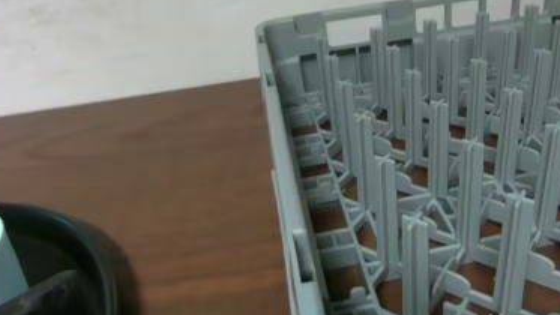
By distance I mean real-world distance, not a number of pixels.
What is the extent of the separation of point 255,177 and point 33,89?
33.9 cm

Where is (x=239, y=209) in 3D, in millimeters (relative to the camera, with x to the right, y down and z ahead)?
(-31, 41, 403)

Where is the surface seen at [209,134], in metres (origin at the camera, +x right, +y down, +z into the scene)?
(-0.071, -0.025, 0.516)

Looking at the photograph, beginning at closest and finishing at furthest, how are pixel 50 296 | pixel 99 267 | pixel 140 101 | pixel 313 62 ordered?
1. pixel 50 296
2. pixel 99 267
3. pixel 313 62
4. pixel 140 101

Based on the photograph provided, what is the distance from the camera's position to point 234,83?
616 millimetres

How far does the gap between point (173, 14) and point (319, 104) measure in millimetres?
211

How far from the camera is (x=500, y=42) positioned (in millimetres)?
468

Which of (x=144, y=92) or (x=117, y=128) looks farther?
(x=144, y=92)

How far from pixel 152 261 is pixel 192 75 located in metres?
0.301

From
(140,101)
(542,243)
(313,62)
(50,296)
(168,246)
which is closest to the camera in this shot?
(50,296)

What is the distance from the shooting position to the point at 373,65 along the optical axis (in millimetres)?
463

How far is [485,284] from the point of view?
28.5 cm

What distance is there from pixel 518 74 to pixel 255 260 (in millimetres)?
327

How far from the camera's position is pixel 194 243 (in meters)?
0.377

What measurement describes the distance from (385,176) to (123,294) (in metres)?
0.197

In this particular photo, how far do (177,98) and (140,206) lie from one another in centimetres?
20.5

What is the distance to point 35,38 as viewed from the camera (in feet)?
1.901

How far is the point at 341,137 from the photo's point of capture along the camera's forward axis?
1.309 feet

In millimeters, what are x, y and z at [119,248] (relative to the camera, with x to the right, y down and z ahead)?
(-119, 68, 386)

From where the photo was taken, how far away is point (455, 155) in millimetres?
364

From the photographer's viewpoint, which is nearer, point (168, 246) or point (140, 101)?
point (168, 246)

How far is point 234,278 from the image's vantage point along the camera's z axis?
0.340 m
